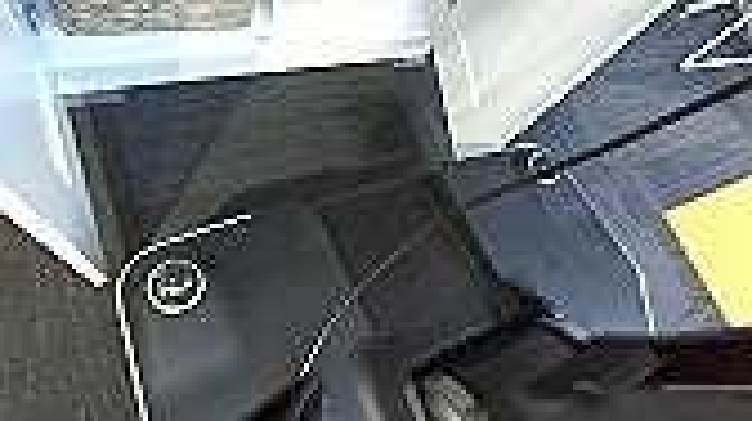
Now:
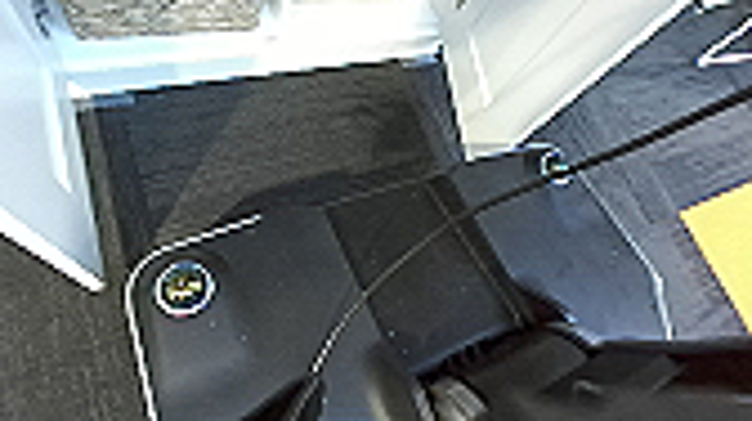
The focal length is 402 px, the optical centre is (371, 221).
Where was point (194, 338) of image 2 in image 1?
[185, 334]
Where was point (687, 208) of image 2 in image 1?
[672, 208]
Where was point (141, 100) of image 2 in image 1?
[131, 98]
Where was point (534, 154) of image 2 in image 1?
[522, 154]
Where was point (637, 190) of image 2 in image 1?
[623, 190]
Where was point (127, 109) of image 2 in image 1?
[117, 106]
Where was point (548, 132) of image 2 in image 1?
[535, 132]
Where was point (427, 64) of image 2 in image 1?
[418, 65]
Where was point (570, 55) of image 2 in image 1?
[558, 57]
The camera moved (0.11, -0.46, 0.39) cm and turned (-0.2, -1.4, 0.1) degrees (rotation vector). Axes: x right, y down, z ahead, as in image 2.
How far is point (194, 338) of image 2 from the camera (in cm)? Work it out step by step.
Match in image 1: (185, 334)
Lens distortion: small
Without the rotation = (185, 334) rotated by (0.2, 1.4, -0.1) degrees = (197, 332)
Disparity in y = 332 - 338 = -6 px, too small to triangulate
Estimated depth ≈ 39.4 cm
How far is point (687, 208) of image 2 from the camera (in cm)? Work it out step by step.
Match in image 1: (672, 208)
Lens distortion: small
Without the rotation = (672, 208) rotated by (0.2, 1.4, -0.1) degrees = (688, 206)
Disparity in y = 206 - 208 = -2 px, too small to triangulate
Estimated depth ≈ 111.4 cm
